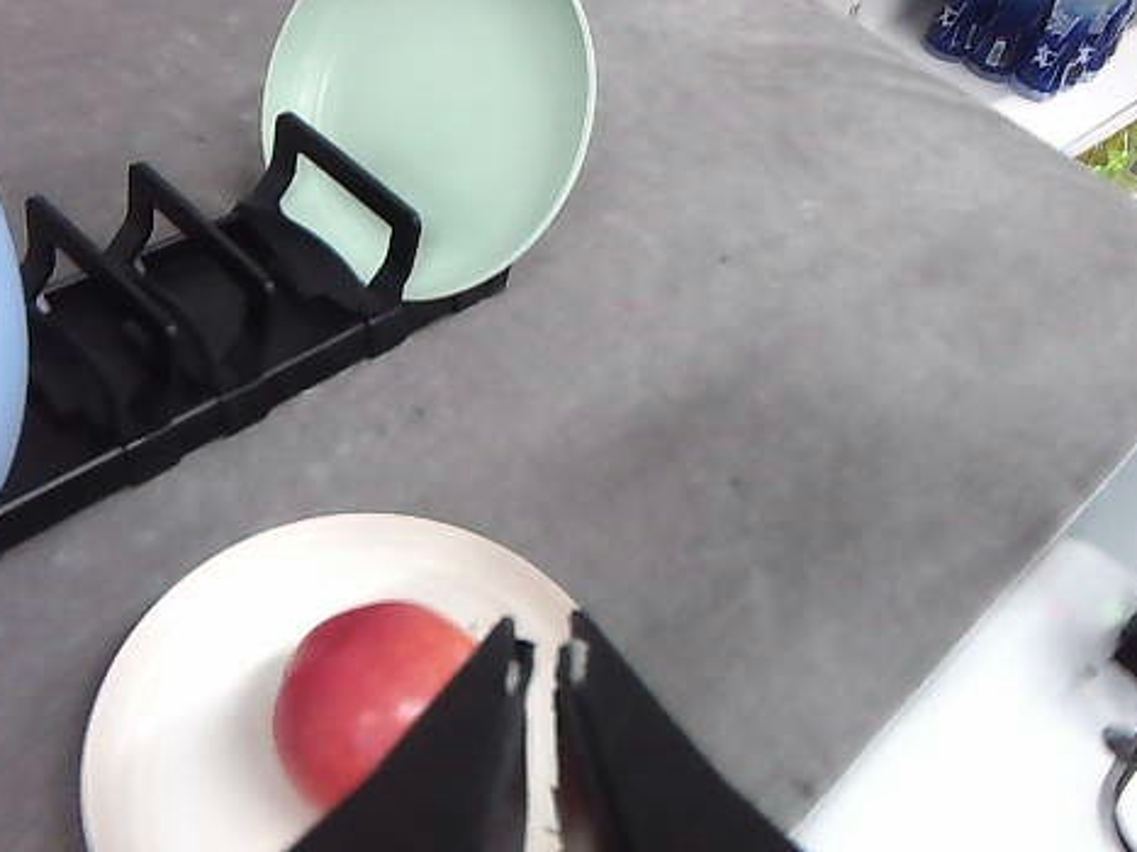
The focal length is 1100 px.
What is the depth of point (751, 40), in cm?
93.0
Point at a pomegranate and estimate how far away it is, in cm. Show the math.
Position in the image: (361, 692)
Edges: (285, 766), (424, 606)
Size in pixels = sqrt((424 - 285)^2 + (766 - 606)^2) = 212 px
Actual size: about 7.3 cm
Depth = focal length * actual size / size in pixels = 1100 * 7.3 / 212 = 37.9 cm
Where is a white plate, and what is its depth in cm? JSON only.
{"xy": [198, 712], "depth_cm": 42.1}
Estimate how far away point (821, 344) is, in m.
0.673
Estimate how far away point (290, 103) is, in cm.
61.9
